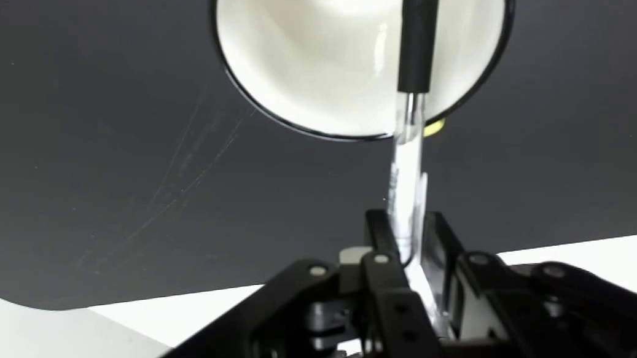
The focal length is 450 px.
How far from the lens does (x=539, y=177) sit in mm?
341

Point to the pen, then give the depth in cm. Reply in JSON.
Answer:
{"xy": [410, 119], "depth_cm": 15.1}

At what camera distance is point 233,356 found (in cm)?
8.9

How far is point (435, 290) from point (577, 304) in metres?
0.044

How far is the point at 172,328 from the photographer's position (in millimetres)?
700

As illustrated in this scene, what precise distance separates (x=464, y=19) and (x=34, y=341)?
71.6 centimetres

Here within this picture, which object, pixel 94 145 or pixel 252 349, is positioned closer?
pixel 252 349

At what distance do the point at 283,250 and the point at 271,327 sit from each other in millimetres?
361

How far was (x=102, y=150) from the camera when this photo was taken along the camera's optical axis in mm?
338

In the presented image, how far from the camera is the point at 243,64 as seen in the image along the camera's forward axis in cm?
16.2

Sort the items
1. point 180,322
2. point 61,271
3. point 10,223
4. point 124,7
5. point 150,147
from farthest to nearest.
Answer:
point 180,322 > point 61,271 > point 10,223 > point 150,147 > point 124,7

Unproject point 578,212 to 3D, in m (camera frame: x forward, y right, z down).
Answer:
(0.376, 0.220, 0.028)

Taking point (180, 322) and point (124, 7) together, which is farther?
point (180, 322)

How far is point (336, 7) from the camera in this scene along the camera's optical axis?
225mm

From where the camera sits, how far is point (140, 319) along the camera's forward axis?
2.209ft

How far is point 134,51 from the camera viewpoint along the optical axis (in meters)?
0.264

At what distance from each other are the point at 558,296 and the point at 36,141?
0.351 meters

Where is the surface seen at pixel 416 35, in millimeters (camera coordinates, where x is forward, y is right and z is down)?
(143, 31, -45)
